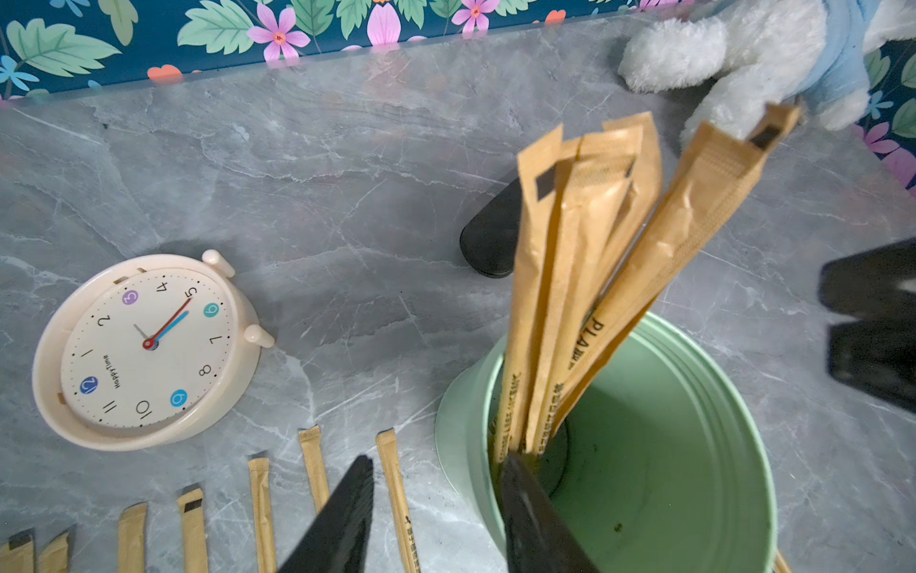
**Question:** How far left or right of the fingertips is the clock?
**Answer:** left 8.0 inches

**Question:** How far ahead of the fingertips, in the direction they point, is the clock?
**Answer:** roughly 4.7 inches

